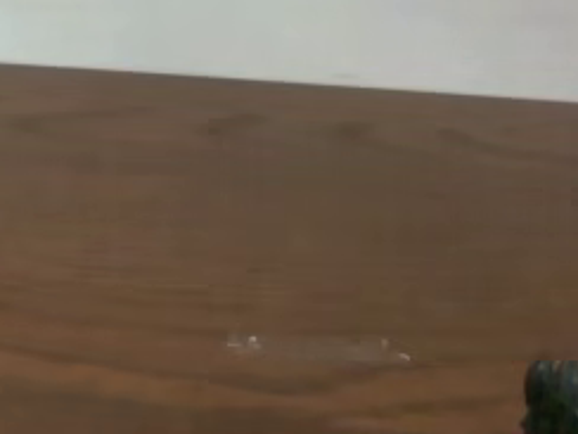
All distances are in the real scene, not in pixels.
The distance of point <309, 300> from point <197, 86> is about 25.4 cm.
The image puts point <188, 371> at a depth of 34.3 cm.
Of point <403, 160> and point <309, 300>, the more distant from the viewpoint is point <403, 160>.
The distance between the lens and point <200, 155> is 50.2 cm.
Relative to the camera, point <472, 345> sits at a depth of 38.6 cm.
The z-distance from the camera to point <479, 245> is 45.6 cm.
The camera sees point <197, 86> at a depth of 59.0 cm.
